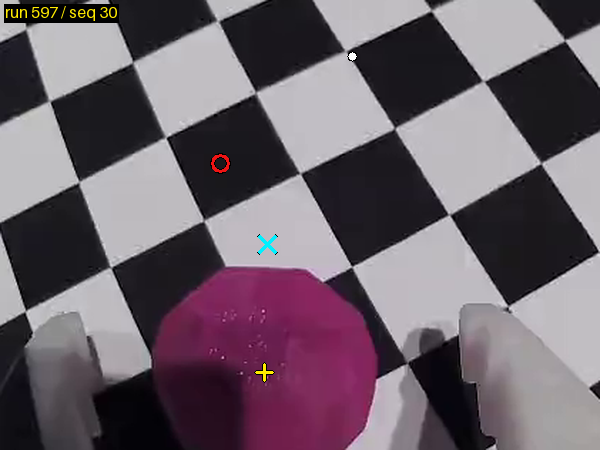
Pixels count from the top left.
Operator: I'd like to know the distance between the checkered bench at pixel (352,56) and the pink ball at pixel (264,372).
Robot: 7.5 centimetres.
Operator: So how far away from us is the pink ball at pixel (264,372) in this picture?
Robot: 10.3 centimetres.
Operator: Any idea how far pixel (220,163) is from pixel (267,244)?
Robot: 1.9 centimetres.
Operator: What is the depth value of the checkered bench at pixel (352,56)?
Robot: 15.3 centimetres.
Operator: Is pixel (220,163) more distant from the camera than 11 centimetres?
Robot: Yes.
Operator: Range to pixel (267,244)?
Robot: 14.2 centimetres.
